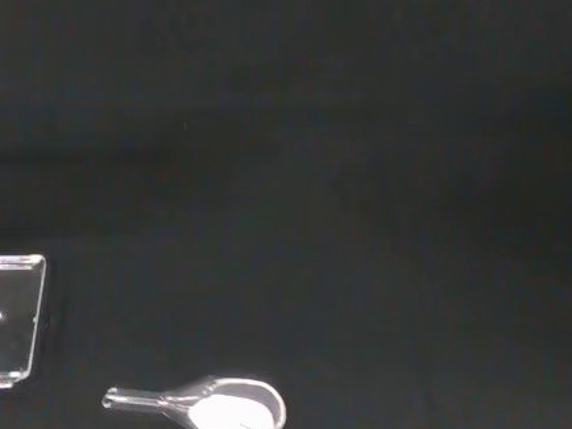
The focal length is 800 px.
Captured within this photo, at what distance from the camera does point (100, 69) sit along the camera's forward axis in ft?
2.279

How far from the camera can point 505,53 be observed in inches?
29.61

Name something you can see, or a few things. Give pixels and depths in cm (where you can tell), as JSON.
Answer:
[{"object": "small clear scoop", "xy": [214, 408]}, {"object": "black cloth", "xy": [373, 151], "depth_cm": 64.8}]

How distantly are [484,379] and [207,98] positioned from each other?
32.3 centimetres

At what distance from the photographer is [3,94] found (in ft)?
2.173

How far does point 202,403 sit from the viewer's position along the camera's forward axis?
1.571 ft

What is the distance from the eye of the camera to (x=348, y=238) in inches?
22.94

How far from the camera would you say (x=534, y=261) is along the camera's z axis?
582 millimetres

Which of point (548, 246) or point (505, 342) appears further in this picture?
point (548, 246)

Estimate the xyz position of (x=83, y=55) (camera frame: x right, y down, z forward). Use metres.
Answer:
(-0.179, -0.141, 0.706)

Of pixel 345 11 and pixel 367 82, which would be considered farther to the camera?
pixel 345 11

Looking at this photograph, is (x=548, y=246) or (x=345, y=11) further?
(x=345, y=11)

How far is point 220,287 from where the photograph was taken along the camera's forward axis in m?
0.543

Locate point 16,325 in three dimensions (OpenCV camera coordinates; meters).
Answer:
(-0.172, 0.071, 0.509)

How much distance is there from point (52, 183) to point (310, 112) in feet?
0.724

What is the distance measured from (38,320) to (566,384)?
0.334 m

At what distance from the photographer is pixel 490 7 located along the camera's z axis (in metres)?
0.804

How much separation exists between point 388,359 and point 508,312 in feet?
0.308
